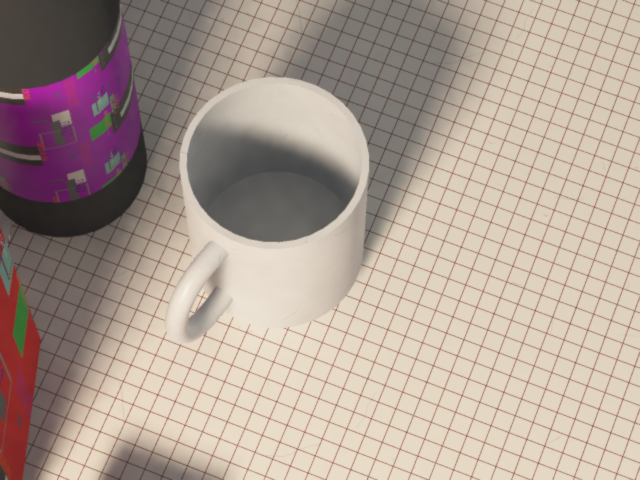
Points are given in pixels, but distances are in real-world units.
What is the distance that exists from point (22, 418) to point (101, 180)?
110 millimetres

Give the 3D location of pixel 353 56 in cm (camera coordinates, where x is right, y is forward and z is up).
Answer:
(1.6, 96.6, 8.8)

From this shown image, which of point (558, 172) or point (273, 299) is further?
point (558, 172)

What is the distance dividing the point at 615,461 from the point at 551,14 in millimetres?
226

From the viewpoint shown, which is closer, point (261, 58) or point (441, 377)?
point (441, 377)

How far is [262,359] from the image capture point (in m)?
0.905

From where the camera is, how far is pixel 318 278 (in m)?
0.868

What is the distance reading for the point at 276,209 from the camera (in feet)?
3.050

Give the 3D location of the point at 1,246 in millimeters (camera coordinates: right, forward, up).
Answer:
(-126, 791, -3)

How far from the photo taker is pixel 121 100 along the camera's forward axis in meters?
0.846

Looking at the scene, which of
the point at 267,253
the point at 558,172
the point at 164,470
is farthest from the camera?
the point at 558,172

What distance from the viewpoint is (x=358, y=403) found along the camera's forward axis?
898 mm

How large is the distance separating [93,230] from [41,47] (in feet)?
0.588

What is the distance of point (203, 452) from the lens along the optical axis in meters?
0.888

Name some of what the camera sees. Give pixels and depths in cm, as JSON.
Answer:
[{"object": "mug", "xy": [270, 191], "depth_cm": 93.3}]

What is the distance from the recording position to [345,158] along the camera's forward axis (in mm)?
885

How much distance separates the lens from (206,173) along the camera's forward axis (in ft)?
2.943

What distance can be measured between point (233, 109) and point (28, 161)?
9.1 cm
